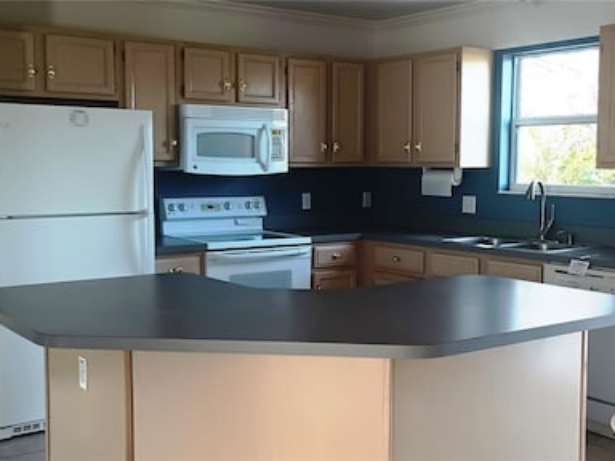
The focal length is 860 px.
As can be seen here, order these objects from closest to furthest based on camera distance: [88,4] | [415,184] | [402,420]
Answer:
[402,420] < [88,4] < [415,184]

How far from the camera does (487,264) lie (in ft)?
14.4

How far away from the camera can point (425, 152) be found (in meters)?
5.16

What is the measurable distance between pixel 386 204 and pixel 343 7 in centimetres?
140

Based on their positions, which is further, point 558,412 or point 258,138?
point 258,138

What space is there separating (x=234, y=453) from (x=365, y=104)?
365 cm

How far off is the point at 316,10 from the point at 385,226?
1514mm

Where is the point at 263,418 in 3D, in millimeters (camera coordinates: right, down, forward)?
(-115, 494, 2255)

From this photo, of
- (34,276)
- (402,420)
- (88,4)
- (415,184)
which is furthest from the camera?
(415,184)

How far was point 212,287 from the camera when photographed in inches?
112

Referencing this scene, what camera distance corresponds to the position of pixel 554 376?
250 centimetres

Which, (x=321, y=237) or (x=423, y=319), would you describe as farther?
(x=321, y=237)

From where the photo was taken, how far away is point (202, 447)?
228 centimetres

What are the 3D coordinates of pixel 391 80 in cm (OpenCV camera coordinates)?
(53, -94, 536)

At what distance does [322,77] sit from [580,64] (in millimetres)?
1581

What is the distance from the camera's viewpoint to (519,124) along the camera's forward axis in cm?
503

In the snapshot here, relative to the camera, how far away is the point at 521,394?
2.41 m

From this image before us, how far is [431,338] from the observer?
78.9 inches

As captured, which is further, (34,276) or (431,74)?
(431,74)

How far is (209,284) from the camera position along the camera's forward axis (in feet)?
9.55

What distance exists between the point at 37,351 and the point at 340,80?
2.55m

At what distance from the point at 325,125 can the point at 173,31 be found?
109 centimetres

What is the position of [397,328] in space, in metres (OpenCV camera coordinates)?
(0.23, 0.25, 2.12)
